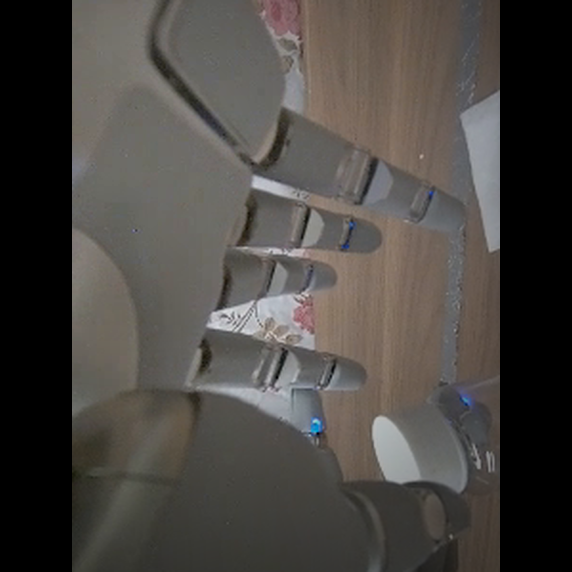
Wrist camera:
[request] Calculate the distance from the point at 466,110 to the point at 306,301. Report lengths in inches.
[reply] 13 inches or so.
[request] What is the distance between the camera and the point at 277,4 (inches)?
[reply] Maybe 21 inches.
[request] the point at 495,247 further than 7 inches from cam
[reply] Yes.
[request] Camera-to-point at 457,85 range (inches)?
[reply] Depth: 13 inches.
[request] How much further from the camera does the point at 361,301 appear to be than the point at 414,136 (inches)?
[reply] The point at 361,301 sits 5 inches further back.
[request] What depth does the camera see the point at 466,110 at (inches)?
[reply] Approximately 13 inches.
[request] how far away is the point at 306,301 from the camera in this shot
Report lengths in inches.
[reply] Somewhere near 24 inches.
